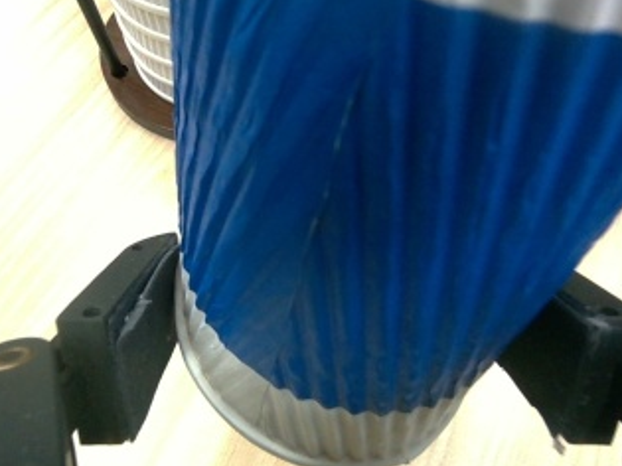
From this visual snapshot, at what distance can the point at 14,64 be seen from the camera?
22.1 centimetres

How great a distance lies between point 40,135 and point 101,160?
0.114 feet

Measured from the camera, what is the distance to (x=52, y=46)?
22.8 centimetres

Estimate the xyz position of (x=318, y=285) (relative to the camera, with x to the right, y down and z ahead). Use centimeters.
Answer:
(0.1, 0.7, 5.7)

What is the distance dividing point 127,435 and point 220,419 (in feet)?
0.42

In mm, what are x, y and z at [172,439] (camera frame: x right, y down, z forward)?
(-59, 88, 178)

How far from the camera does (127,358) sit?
0.06 meters

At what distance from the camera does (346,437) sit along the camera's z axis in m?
0.07

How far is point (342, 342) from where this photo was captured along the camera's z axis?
6.2cm

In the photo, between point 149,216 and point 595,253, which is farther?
point 595,253

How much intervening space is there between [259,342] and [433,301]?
0.03 metres

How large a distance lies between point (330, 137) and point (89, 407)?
0.178ft

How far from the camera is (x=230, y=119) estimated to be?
50 millimetres

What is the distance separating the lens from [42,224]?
197 mm

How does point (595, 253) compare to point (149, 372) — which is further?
point (595, 253)

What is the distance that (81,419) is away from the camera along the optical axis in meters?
0.06

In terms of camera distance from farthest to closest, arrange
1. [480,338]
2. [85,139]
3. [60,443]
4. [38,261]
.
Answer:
[85,139] > [38,261] > [480,338] > [60,443]

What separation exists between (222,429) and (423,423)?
0.13 meters

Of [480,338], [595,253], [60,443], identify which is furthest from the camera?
[595,253]

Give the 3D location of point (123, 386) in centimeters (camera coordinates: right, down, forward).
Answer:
(-2.9, 2.3, 6.3)

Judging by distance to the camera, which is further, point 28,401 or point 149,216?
point 149,216

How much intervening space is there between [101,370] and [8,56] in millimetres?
238

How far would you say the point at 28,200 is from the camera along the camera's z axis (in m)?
0.20
